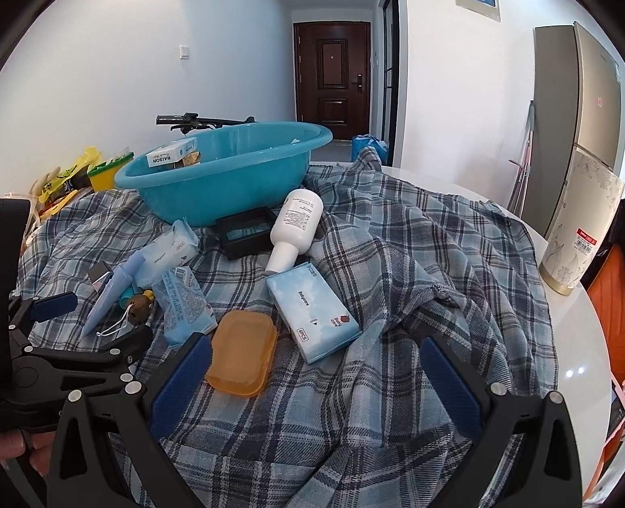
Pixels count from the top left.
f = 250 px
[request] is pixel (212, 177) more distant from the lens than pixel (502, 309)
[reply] Yes.
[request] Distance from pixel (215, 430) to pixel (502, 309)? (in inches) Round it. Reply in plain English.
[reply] Around 9 inches.
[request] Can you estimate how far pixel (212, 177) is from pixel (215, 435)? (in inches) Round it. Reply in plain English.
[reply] Roughly 9 inches.
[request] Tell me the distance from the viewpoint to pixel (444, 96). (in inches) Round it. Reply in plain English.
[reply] Close to 43 inches.
